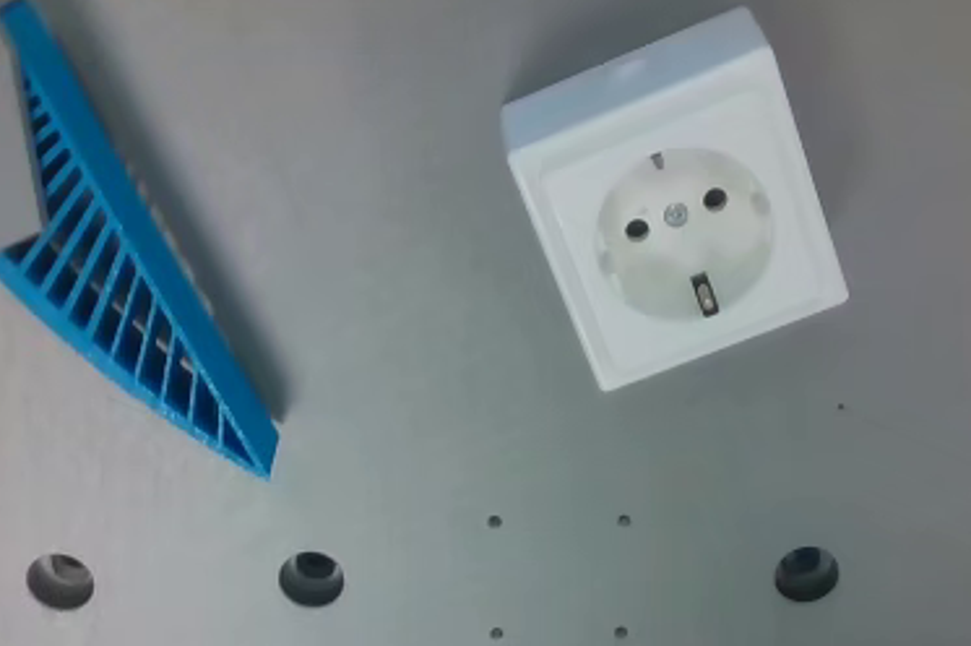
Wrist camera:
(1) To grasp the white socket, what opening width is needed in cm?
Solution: ~6 centimeters
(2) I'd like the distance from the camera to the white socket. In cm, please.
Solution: ~36 centimeters
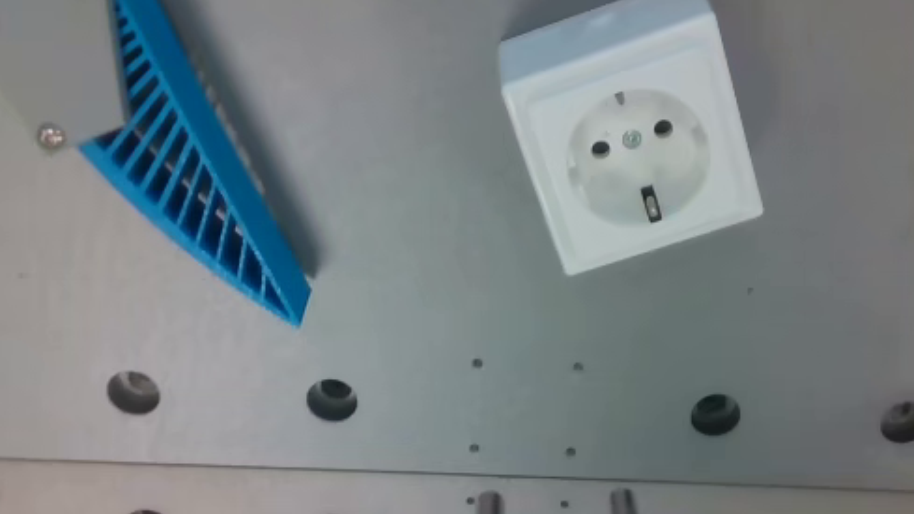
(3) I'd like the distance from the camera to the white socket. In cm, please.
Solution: ~31 centimeters
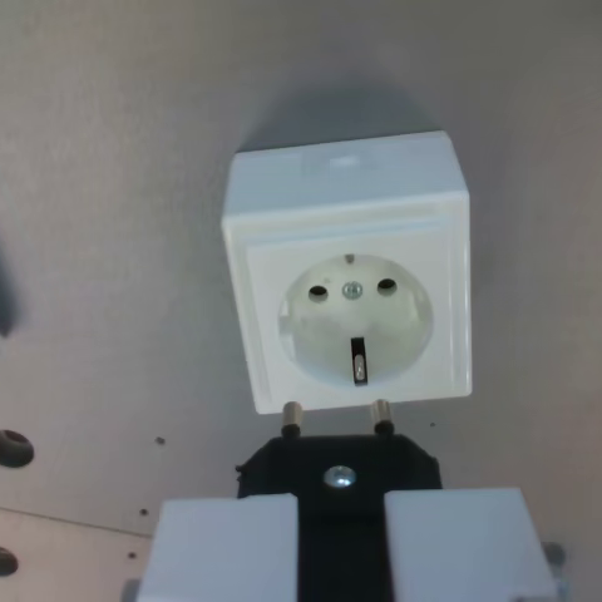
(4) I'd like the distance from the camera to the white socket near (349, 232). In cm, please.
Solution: ~18 centimeters
